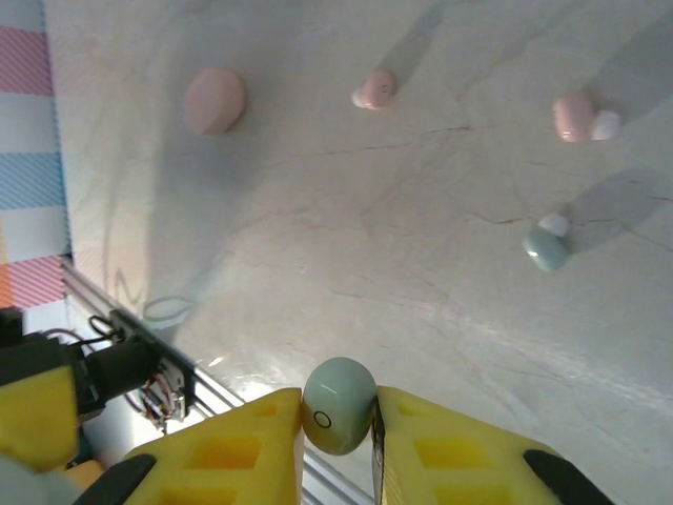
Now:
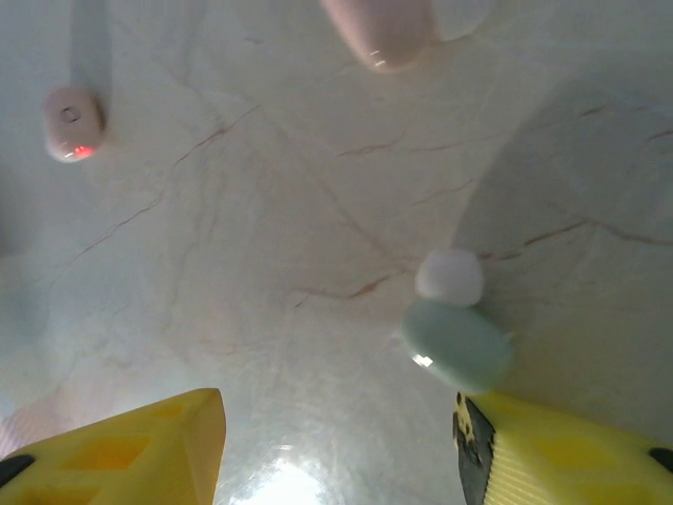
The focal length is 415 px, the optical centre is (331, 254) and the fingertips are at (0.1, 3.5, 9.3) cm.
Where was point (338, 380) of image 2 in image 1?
[470, 260]
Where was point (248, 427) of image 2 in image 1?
[395, 278]
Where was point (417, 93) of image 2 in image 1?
[572, 151]
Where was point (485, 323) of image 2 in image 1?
[562, 245]
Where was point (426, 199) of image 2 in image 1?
[555, 192]
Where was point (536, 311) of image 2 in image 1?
[583, 248]
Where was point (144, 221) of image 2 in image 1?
[387, 152]
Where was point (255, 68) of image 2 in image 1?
[500, 110]
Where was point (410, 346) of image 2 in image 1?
[528, 247]
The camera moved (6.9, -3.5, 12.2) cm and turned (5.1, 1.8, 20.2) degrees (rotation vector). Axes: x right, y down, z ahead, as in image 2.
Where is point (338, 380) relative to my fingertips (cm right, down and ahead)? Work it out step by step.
Same point in image 1: (470, 260)
Lens distortion: small
Without the rotation = (470, 260) rotated by (-5.1, -1.8, -20.2) degrees = (456, 250)
Disparity in y = 250 - 380 = -130 px
Pixels from centre = 250 - 254 = -4 px
Depth = (focal length * move down - pixels from centre * move ahead) / disparity = (415 * (-3.5) - (-4) * 12.2) / (-130) = (-1452.5 - (-48.8)) / (-130) = -1403.7 / (-130) = 10.8 cm
Right of the camera = (x - centre x) * depth / focal length = (338 - 331) * 10.8 / 415 = 0.2 cm
Down from the camera = (y - centre y) * depth / focal length = (380 - 254) * 10.8 / 415 = 3.3 cm
From the fingertips = (right, down, depth) - fingertips = (0.2, 3.3, 10.8) - (0.1, 3.5, 9.3) = (0.1, -0.2, 1.5) cm
Between the fingers? maybe
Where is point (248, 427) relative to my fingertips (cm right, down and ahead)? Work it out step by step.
Same point in image 1: (395, 278)
Lens distortion: small
Without the rotation = (395, 278) rotated by (-5.1, -1.8, -20.2) degrees = (393, 293)
Disparity in x = 393 - 248 = 145 px
Pixels from centre = 393 - 331 = 62 px
Depth = (focal length * move right - pixels from centre * move ahead) / disparity = (415 * 6.9 - 62 * 12.2) / 145 = (2863.5 - 756.4) / 145 = 2107.1 / 145 = 14.5 cm
Right of the camera = (x - centre x) * depth / focal length = (248 - 331) * 14.5 / 415 = -2.9 cm
Down from the camera = (y - centre y) * depth / focal length = (427 - 254) * 14.5 / 415 = 6.0 cm
From the fingertips = (right, down, depth) - fingertips = (-2.9, 6.0, 14.5) - (0.1, 3.5, 9.3) = (-3.0, 2.5, 5.2) cm
Between the fingers? no
